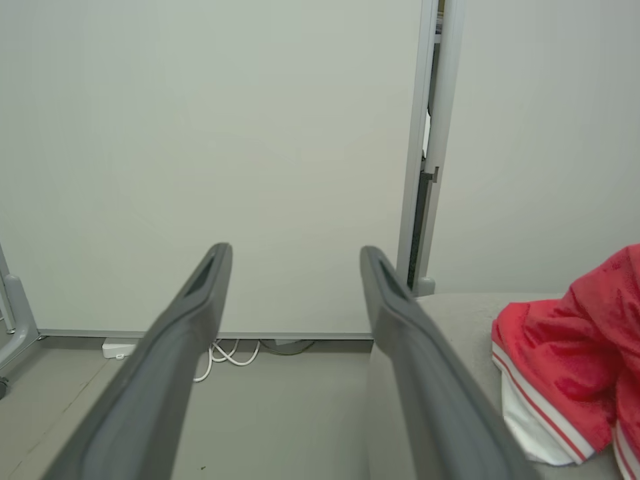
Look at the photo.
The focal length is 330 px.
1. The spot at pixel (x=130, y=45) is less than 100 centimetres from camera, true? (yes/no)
Yes
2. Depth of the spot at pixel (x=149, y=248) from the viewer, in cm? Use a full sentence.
Relative to the camera, the spot at pixel (x=149, y=248) sits at a depth of 74.5 centimetres.
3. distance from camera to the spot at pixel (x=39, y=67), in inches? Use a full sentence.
The spot at pixel (x=39, y=67) is at a depth of 23.4 inches.
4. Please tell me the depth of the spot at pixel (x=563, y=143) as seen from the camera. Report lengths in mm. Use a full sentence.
From the lens, the spot at pixel (x=563, y=143) is about 683 millimetres away.
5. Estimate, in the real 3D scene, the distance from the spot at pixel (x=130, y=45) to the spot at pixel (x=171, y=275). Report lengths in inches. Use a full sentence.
The estimated distance from the spot at pixel (x=171, y=275) to the spot at pixel (x=130, y=45) is 19.5 inches.
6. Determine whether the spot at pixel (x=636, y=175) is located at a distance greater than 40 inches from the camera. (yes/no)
No
